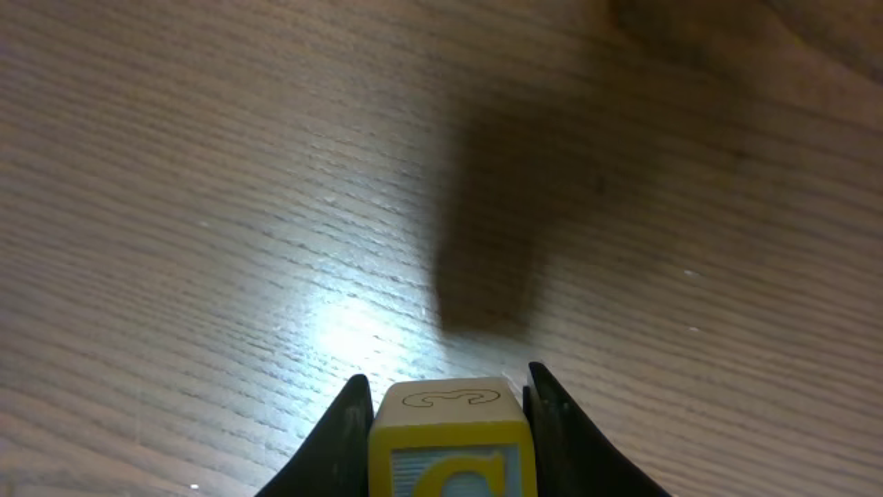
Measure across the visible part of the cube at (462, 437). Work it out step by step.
True size ≈ 2.8 cm
Edge pixels: (369, 437), (530, 437)
Size in pixels = 530 − 369 = 161 px
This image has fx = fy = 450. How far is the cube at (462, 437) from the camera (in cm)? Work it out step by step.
Distance from the camera = focal length × true size / size in pixels = 450 × 2.8 / 161 = 7.8 cm
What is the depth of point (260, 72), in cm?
12.5
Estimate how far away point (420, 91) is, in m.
0.124
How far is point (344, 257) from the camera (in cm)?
13.5
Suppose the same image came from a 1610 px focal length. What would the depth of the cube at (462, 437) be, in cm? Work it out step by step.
Distance from the camera = focal length × true size / size in pixels = 1610 × 2.8 / 161 = 28.0 cm
